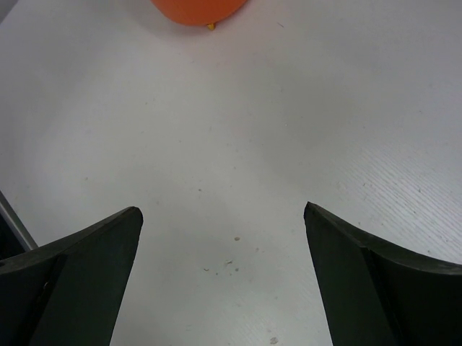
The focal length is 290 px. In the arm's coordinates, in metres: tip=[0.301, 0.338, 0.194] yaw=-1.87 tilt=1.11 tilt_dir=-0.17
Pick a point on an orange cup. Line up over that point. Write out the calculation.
Orange cup: pixel (188, 12)
Going straight down, the gripper lands at: (269, 224)
Error right in the picture ≈ -0.071 m
Error up in the picture ≈ 0.233 m
Picture right, in the arm's axes = (cos(yaw), sin(yaw)) = (cos(-1.87), sin(-1.87)) = (-0.295, -0.956)
Picture up, in the arm's axes = (-sin(yaw), cos(yaw)) = (0.956, -0.295)
Move = error right · picture right + error up · picture up = -0.071 · (-0.295, -0.956) + 0.233 · (0.956, -0.295) = (0.244, -0.001) m
Goal = tip + move = (0.301, 0.338) + (0.244, -0.001) = (0.545, 0.337) m
Length of the move = √(0.244² + (-0.001)²) = 0.244 m
Already lined up (within 0.02 m)? 0.244 ≥ 0.02, so no
